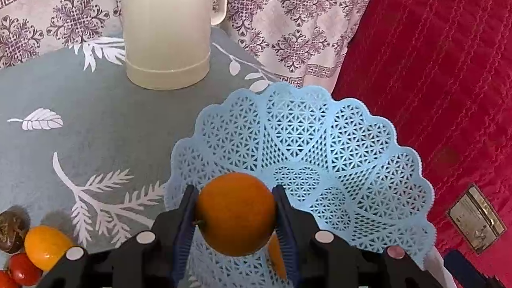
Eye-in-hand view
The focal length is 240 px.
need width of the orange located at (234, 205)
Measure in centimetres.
3.4
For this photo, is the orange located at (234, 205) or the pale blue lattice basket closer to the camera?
orange
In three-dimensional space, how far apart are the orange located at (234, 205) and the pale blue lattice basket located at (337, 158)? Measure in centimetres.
17.2
